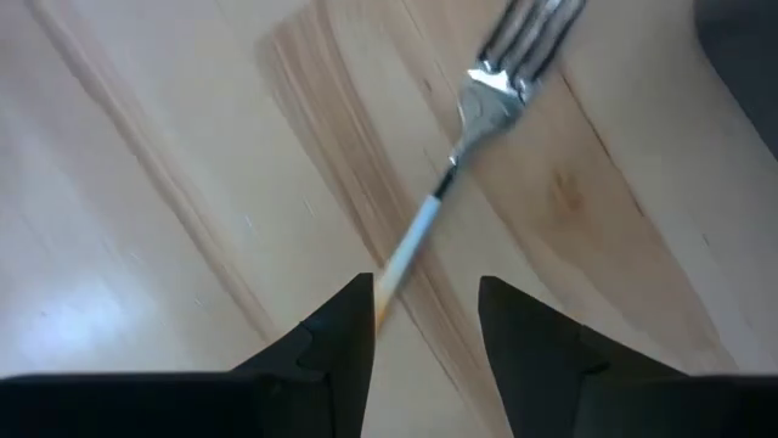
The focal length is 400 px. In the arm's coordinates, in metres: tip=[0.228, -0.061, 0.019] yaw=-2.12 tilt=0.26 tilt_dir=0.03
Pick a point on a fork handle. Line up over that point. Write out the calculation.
Fork handle: at (413, 237)
Where the gripper would land: (433, 266)
Gap right in the image ≈ -0.007 m
Gap up in the image ≈ 0.010 m
Image right, in the arm's axes = (cos(yaw), sin(yaw)) = (cos(-2.12), sin(-2.12)) = (-0.522, -0.853)
Image up, in the arm's axes = (-sin(yaw), cos(yaw)) = (0.853, -0.522)
Move = gap right * image right + gap up * image up = -0.007 * (-0.522, -0.853) + 0.010 * (0.853, -0.522) = (0.012, 0.001) m
New position = tip + move = (0.228, -0.061) + (0.012, 0.001) = (0.240, -0.060) m
Distance to move = sqrt(0.012^2 + 0.001^2) = 0.012 m
Lined up before the move (within 0.02 m)? 0.012 < 0.02, so yes
